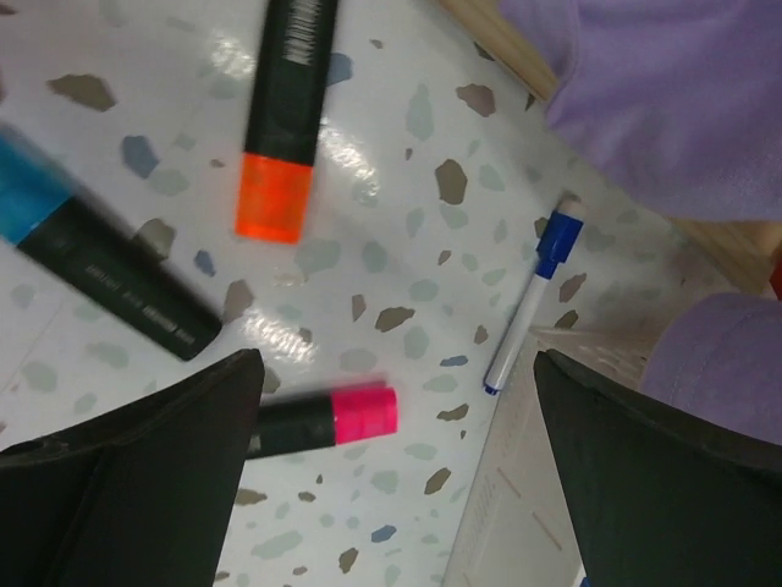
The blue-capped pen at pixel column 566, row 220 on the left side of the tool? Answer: No.
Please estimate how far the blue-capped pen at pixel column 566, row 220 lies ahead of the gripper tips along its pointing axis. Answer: About 10.3 centimeters.
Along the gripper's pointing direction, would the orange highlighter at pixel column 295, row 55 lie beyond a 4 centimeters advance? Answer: Yes.
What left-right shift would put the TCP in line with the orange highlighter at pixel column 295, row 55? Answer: Close to 3.7 centimeters to the left.
